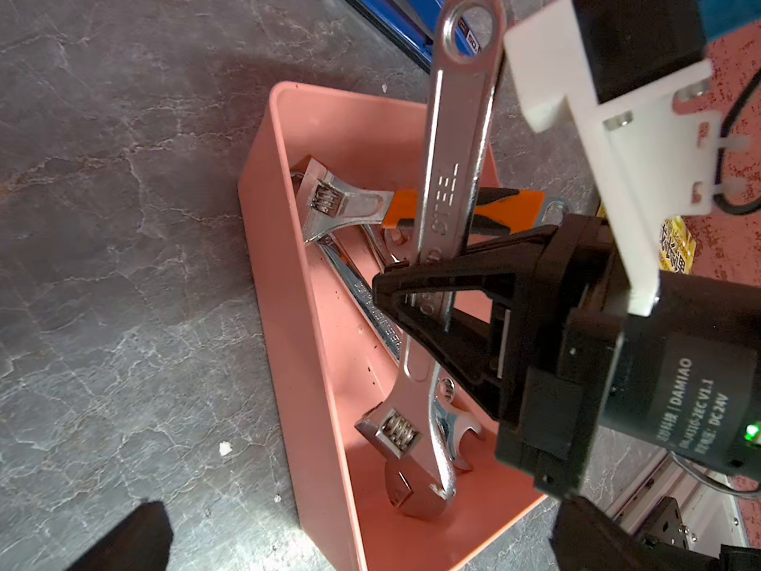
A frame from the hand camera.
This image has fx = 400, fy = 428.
<question>Sideways move to line up with the longest wrench at [400, 429], please. In metres, please. Tell me briefly.</question>
<answer>Probably 0.021 m to the right.</answer>
<question>wrist view, how much up or down to line the jaws with the salmon-pink storage box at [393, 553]? In metres, please. Tell me briefly.</question>
<answer>Target offset 0.123 m down.</answer>
<question>Does the end effector have to travel left to line up with the salmon-pink storage box? (yes/no)</question>
<answer>No</answer>
<question>Would the hand remain short of the salmon-pink storage box following a 0.16 m forward move along its axis? (yes/no)</question>
<answer>No</answer>
<question>How far does the camera sit from the longest wrench at [400, 429]? In metres, please. Tell me briefly.</question>
<answer>The longest wrench at [400, 429] sits about 0.222 m away.</answer>
